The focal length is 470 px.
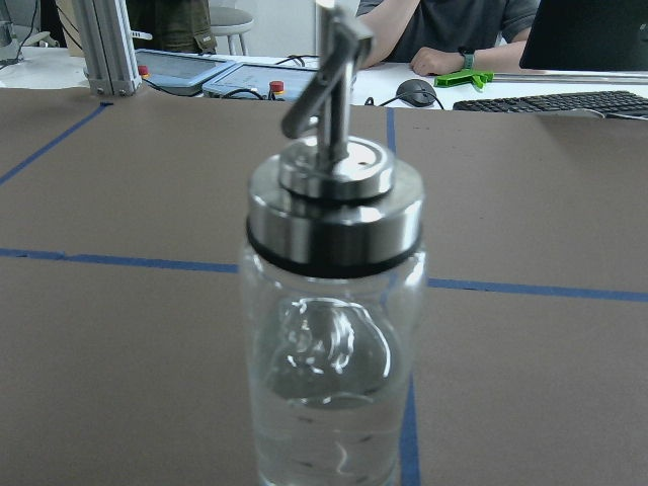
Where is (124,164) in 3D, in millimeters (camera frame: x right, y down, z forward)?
(-221, -84, 513)

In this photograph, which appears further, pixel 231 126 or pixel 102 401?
pixel 231 126

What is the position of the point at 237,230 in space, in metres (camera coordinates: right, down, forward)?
(-0.077, -0.010, 0.412)

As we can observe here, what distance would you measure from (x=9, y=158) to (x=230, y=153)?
24.0 centimetres

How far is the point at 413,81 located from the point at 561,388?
0.882m

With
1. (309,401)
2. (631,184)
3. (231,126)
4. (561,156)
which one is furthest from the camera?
(231,126)

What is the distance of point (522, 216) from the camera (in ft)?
1.460

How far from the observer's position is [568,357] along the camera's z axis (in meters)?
0.299

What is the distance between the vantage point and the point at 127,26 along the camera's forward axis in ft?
2.104

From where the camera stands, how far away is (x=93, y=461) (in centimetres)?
23.4

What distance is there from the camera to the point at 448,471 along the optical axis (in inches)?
9.25

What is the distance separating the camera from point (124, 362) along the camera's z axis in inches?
11.25

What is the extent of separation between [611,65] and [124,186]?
0.768m

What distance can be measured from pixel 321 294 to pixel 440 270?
9.81 inches

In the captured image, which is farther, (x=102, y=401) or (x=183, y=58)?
(x=183, y=58)

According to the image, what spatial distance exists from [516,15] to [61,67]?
1.203 m

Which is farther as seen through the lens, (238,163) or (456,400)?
(238,163)

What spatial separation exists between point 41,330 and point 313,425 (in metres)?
0.229

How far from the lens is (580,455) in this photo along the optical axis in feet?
0.799

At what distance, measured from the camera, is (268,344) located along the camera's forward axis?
153 mm

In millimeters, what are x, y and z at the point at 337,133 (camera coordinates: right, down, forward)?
(3, -30, 131)

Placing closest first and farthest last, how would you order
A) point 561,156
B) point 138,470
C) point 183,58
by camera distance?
point 138,470 < point 561,156 < point 183,58

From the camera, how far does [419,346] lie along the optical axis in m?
0.304
